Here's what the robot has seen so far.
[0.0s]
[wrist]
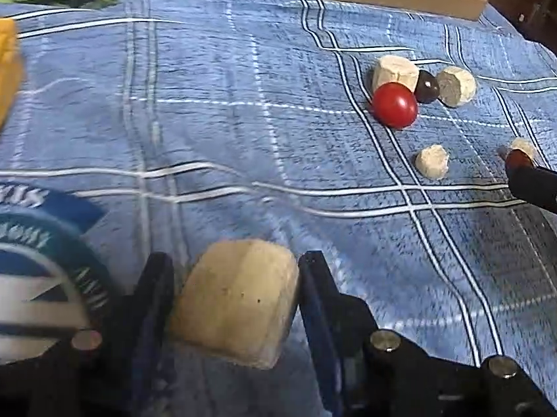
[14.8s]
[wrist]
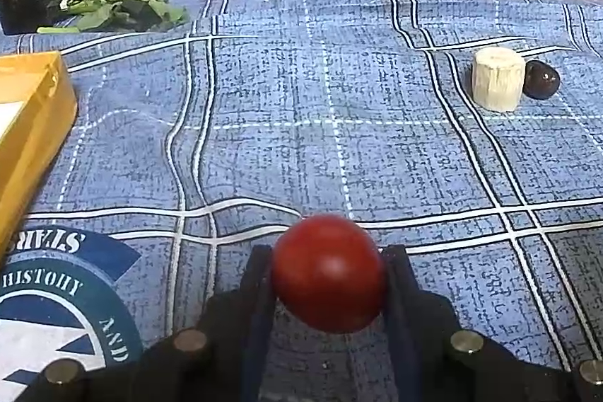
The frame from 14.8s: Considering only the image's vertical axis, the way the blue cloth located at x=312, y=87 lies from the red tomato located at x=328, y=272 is up.
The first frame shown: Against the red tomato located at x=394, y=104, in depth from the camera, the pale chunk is closer.
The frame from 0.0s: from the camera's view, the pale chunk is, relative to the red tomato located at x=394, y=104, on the left.
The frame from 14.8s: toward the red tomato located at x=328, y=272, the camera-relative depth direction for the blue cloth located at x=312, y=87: closer
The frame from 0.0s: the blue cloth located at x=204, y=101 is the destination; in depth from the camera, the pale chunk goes farther
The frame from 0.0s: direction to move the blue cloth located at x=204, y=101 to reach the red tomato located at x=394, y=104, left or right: right
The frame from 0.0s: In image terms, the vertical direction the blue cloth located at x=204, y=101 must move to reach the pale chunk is down.
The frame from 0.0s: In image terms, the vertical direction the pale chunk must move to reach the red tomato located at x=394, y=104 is up.
